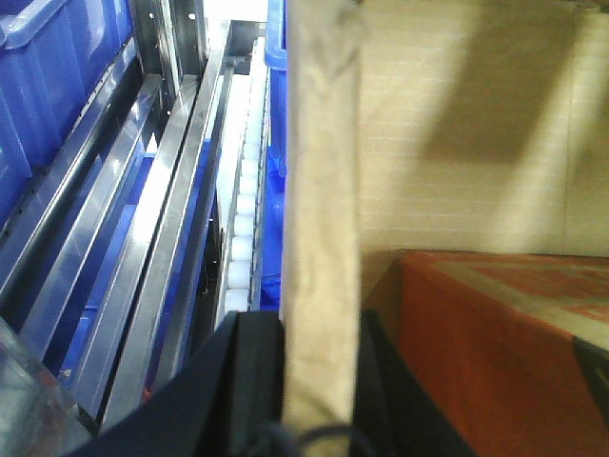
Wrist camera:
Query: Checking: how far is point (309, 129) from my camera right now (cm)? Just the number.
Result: 7.8
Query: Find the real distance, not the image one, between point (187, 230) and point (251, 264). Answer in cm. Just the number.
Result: 8.0
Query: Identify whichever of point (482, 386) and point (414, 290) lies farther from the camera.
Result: point (414, 290)
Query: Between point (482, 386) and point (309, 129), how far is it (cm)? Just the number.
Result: 18.1
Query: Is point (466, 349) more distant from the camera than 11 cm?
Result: Yes
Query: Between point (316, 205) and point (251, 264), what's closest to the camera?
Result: point (316, 205)
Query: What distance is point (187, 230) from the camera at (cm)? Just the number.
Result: 52.1
